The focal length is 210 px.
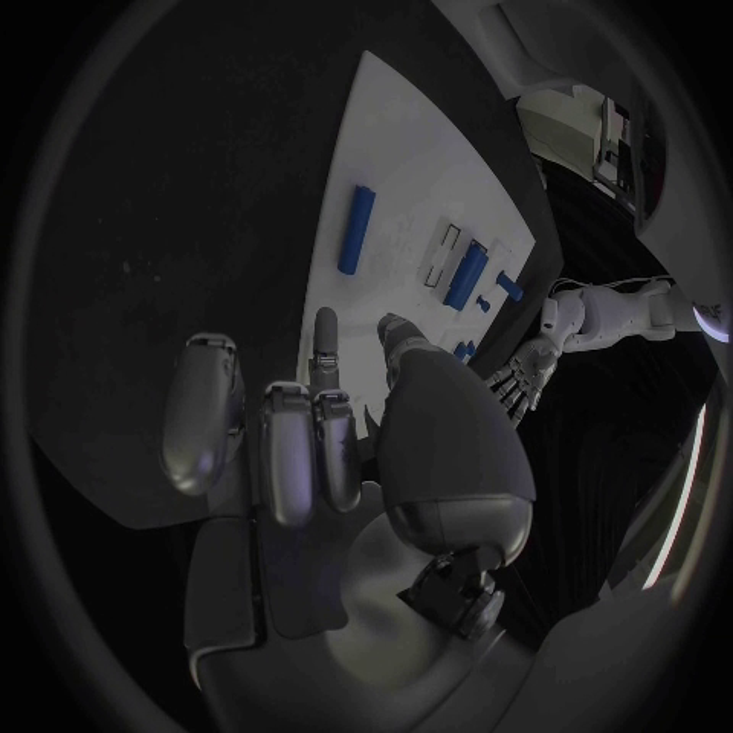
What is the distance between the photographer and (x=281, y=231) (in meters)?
0.121

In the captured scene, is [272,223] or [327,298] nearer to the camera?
[272,223]

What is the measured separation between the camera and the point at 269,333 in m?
0.164

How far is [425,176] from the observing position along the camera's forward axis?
0.140 metres

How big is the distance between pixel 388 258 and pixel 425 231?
0.142 ft

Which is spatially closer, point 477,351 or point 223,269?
point 223,269

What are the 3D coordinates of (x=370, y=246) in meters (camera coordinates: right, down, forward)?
(0.008, -0.079, 0.159)

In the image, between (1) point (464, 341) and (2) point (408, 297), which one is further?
(1) point (464, 341)

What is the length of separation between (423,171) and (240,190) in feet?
0.453

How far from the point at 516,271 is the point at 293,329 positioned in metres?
0.387

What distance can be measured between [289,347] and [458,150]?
21.5 cm

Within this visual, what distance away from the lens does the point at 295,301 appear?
159 mm

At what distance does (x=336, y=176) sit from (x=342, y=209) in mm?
20

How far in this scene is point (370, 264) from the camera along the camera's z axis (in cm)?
17.0

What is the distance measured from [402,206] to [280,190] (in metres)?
0.098

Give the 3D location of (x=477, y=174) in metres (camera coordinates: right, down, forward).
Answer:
(0.119, -0.156, 0.155)

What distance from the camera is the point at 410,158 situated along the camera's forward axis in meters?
0.126

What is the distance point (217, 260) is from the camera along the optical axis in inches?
4.30

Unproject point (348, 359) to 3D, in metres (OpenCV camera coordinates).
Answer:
(-0.012, -0.005, 0.212)

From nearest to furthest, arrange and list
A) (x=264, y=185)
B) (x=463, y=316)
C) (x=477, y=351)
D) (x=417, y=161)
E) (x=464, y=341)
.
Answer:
(x=264, y=185) → (x=417, y=161) → (x=463, y=316) → (x=464, y=341) → (x=477, y=351)

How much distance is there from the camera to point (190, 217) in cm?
8.5

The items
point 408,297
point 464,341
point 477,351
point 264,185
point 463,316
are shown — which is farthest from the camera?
point 477,351

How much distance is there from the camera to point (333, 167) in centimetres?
11.0
